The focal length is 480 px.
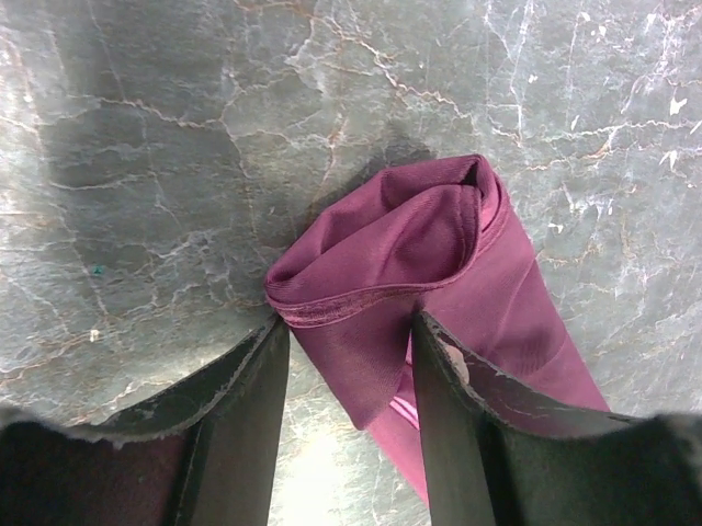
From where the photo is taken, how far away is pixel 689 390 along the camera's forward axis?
0.337m

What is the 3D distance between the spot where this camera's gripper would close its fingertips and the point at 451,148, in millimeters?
67

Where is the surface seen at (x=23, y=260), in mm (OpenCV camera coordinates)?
(-77, -1, 111)

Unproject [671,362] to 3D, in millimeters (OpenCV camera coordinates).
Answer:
(208, 64, 303)

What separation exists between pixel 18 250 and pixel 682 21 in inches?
9.44

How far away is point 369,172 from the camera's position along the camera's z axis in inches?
5.72

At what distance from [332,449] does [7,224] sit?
135mm

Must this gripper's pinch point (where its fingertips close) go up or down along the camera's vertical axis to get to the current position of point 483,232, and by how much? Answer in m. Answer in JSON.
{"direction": "up", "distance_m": 0.029}

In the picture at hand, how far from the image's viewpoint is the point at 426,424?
0.116 meters

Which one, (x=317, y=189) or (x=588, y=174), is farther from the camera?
(x=588, y=174)

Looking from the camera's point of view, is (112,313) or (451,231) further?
(451,231)

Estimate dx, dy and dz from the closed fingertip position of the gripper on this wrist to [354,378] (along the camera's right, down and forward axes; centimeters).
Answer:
(0.2, 1.8, 0.3)

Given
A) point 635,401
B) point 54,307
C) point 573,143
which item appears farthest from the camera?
point 635,401

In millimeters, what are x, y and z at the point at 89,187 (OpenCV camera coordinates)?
(-62, -18, 112)

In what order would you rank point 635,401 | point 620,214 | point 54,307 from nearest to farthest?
point 54,307, point 620,214, point 635,401

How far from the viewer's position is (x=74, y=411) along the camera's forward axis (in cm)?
13.1

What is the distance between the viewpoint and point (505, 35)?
0.149 metres

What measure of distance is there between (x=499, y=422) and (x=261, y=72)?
9.9cm

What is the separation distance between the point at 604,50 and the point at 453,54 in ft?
0.227

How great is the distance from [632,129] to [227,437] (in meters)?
0.200

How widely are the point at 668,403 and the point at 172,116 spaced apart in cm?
36.7

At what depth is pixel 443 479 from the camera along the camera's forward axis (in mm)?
96

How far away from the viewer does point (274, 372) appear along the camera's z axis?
0.390ft

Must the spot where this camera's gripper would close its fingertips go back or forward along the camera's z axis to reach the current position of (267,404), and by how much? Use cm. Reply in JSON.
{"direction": "back", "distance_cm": 4.1}

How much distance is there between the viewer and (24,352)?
119 mm

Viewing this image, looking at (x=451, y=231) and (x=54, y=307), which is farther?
(x=451, y=231)

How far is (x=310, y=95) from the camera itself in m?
0.128
